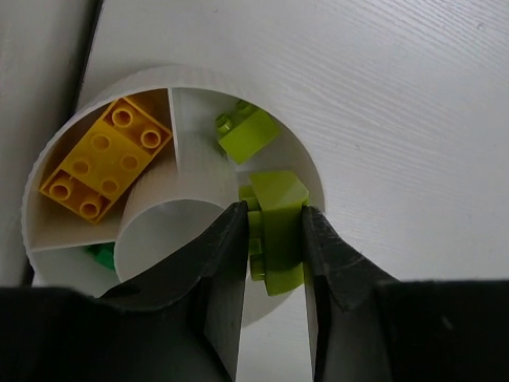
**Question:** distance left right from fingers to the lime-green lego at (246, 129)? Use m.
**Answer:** 0.018 m left

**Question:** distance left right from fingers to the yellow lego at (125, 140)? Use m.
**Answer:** 0.073 m left

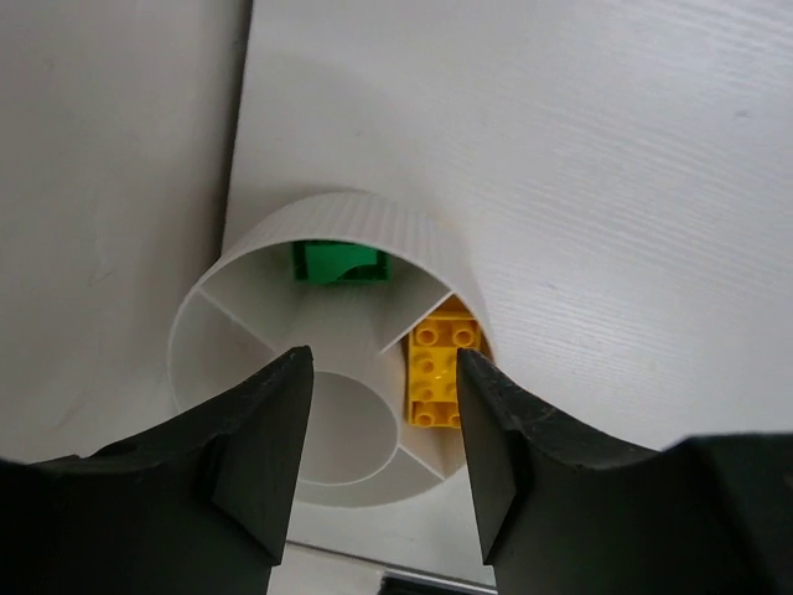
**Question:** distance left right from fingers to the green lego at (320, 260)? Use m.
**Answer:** 0.030 m left

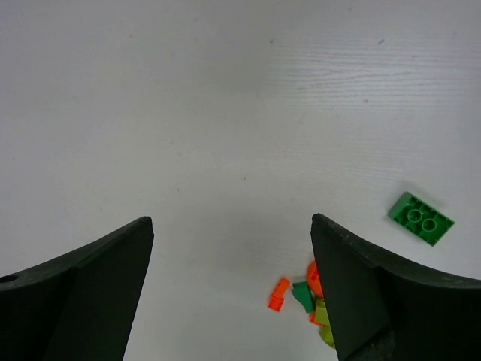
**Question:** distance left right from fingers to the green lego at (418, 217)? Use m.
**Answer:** 0.179 m right

